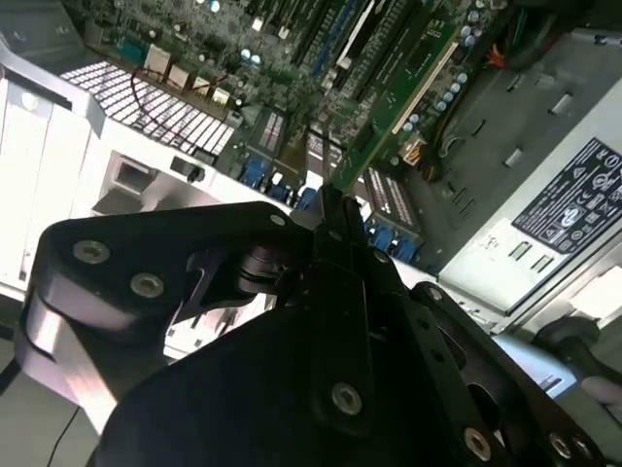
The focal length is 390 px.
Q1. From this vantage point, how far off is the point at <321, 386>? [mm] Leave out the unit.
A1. 65

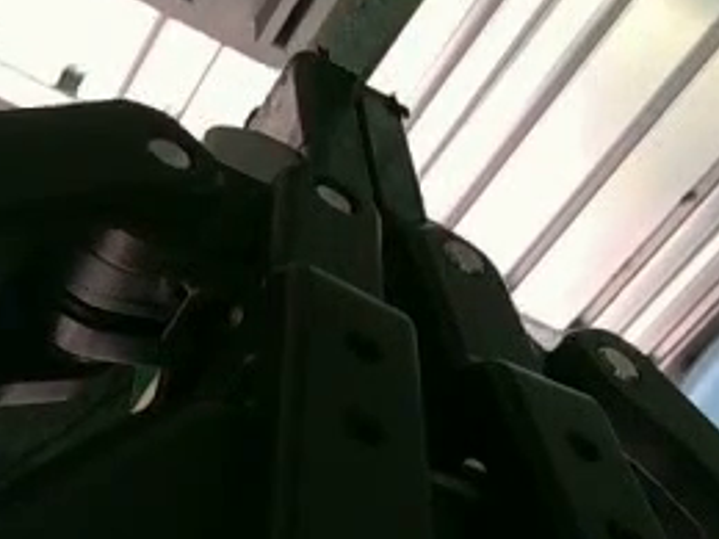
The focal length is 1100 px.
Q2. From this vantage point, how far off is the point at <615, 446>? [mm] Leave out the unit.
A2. 102

